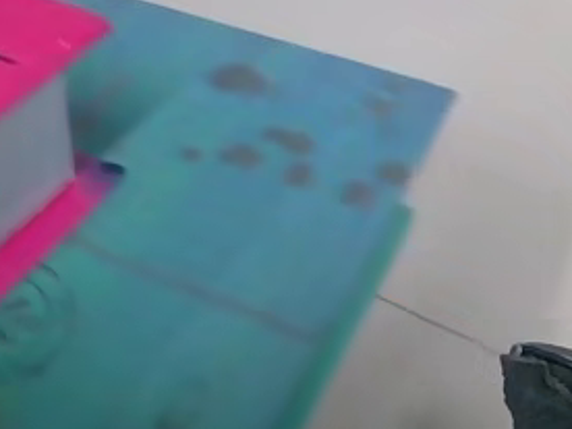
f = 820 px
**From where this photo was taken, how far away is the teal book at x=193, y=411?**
11.0cm

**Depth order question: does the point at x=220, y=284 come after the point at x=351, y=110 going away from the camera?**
No

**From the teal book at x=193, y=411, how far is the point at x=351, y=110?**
7.3cm

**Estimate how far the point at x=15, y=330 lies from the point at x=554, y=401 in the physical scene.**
7.1cm

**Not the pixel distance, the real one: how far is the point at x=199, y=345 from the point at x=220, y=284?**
1.2cm

